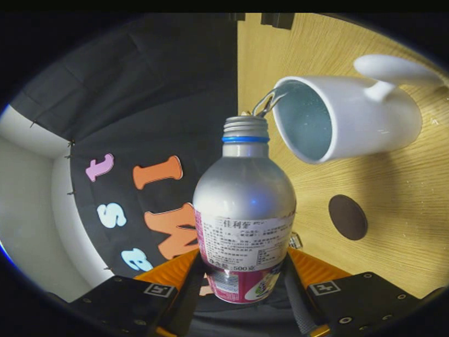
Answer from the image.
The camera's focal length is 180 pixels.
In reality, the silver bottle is 6 cm wide.
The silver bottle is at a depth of 9 cm.
